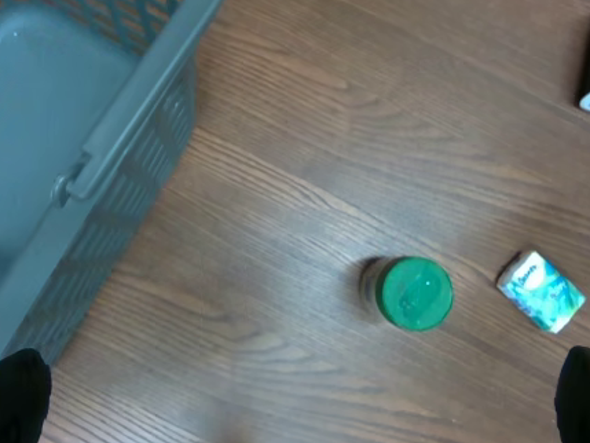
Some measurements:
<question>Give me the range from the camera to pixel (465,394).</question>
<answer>47.8 cm</answer>
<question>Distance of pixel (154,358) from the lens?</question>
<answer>45.3 cm</answer>
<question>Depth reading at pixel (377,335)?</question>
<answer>47.5 cm</answer>
